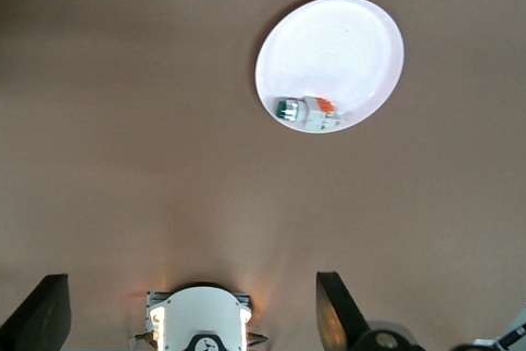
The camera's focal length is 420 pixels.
side shift to align with the plate at pixel (x=335, y=50)	right: 158 mm
the plate at pixel (x=335, y=50) observed depth	527 mm
